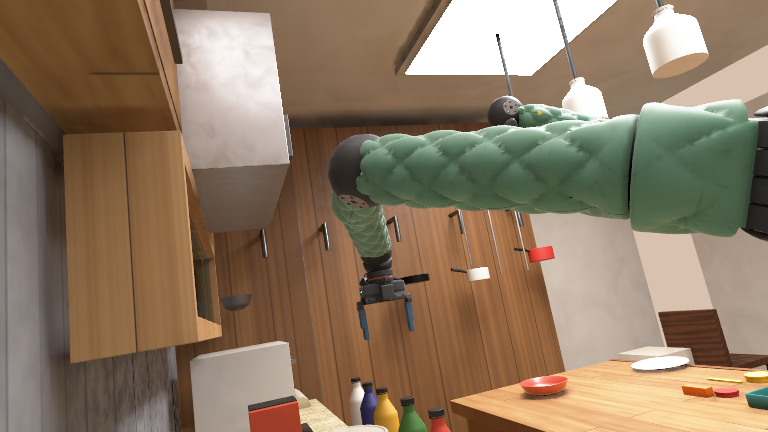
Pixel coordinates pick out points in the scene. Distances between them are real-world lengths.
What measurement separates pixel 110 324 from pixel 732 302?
6.364 metres

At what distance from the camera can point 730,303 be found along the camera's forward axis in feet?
17.426

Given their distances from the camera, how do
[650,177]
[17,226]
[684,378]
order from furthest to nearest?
[684,378], [17,226], [650,177]

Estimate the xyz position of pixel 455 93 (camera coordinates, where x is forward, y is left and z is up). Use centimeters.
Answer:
(353.6, -54.6, 93.6)

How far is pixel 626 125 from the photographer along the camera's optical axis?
467 mm

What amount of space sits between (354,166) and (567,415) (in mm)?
1565

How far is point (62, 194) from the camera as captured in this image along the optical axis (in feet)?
3.161

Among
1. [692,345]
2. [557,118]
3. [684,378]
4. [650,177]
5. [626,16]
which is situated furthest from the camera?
[692,345]

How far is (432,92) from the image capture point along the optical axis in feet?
11.327

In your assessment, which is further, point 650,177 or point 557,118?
point 557,118

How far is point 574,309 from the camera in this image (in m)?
4.532

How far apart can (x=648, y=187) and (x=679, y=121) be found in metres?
0.066

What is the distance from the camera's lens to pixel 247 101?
1277 millimetres

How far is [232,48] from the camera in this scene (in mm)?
1300

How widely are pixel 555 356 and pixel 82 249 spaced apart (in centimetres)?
339.0

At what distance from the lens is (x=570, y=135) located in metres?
0.502

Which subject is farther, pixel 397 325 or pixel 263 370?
pixel 397 325

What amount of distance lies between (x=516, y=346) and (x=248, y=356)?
2.108 m

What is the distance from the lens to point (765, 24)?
10.722 feet

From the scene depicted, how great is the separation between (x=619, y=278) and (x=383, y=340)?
2.937 metres

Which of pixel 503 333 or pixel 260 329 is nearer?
pixel 260 329

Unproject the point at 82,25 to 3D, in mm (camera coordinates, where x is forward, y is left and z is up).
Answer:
(710, 462, 292)

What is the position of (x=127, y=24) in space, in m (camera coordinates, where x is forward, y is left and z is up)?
(0.724, 0.401, 0.300)
